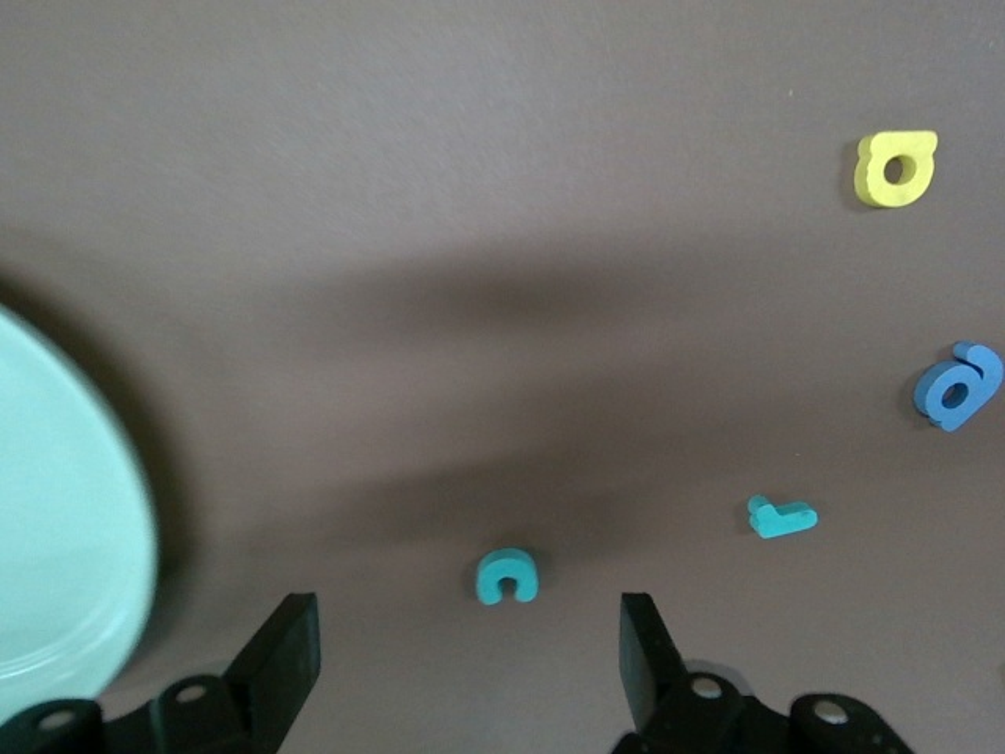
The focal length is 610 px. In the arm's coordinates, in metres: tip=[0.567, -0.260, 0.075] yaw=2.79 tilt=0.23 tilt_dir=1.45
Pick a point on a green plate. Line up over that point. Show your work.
Green plate: pixel (79, 534)
Going straight down, the gripper lands at: (469, 479)
Gap right in the picture ≈ -0.146 m
Gap up in the picture ≈ -0.011 m
Picture right, in the arm's axes = (cos(yaw), sin(yaw)) = (cos(2.79), sin(2.79)) = (-0.939, 0.344)
Picture up, in the arm's axes = (-sin(yaw), cos(yaw)) = (-0.344, -0.939)
Move = gap right × picture right + gap up × picture up = -0.146 × (-0.939, 0.344) + (-0.011) × (-0.344, -0.939) = (0.141, -0.040) m
Goal = tip + move = (0.567, -0.260) + (0.141, -0.040) = (0.708, -0.300) m
Distance to move = √(0.141² + (-0.040)²) = 0.147 m
Lined up already (within 0.02 m)? 0.147 ≥ 0.02, so no
